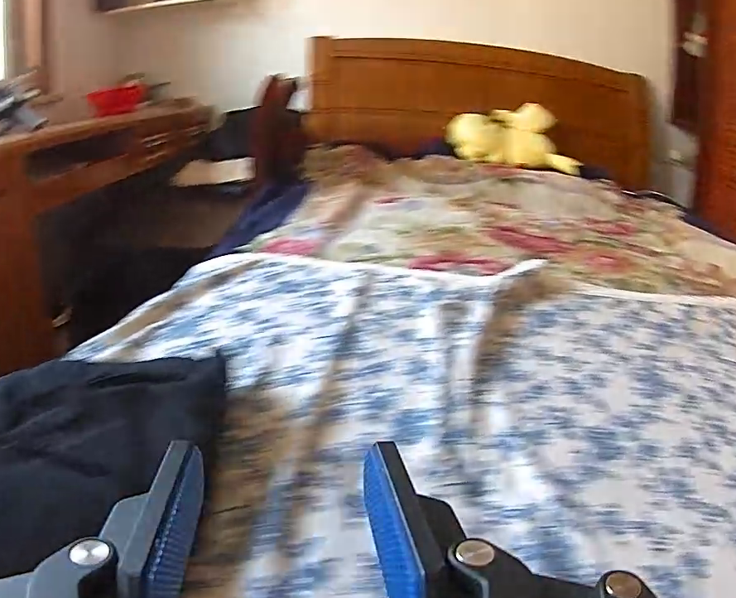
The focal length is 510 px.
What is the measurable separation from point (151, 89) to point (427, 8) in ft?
4.179

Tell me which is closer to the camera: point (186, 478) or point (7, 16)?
point (186, 478)

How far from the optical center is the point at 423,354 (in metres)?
0.614

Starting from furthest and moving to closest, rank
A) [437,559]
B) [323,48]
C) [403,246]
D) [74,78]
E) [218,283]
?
[323,48] → [74,78] → [403,246] → [218,283] → [437,559]

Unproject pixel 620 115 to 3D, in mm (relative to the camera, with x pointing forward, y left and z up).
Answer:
(1925, -1125, 794)

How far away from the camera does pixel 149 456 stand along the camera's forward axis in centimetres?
31.6

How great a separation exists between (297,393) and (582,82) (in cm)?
200.4

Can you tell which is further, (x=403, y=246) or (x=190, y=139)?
(x=190, y=139)

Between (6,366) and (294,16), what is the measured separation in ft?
5.810

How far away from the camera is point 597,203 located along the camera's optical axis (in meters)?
1.612

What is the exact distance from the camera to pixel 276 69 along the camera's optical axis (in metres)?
2.010

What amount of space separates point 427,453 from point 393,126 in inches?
68.21

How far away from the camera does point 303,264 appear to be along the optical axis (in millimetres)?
897

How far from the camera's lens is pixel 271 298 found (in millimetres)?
742

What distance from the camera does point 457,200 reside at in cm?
150.8

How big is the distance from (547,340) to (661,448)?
0.253 m

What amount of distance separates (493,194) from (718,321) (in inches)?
36.90

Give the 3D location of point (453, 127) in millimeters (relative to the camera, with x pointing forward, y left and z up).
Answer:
(1846, -338, 646)

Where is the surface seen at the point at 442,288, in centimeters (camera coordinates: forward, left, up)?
(80.4, -11.9, 1.7)

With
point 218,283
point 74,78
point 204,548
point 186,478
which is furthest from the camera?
point 74,78

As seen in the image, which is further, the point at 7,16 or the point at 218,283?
the point at 7,16

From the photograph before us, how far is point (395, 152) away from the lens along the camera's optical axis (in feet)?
6.229

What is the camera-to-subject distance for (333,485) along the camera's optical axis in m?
0.395
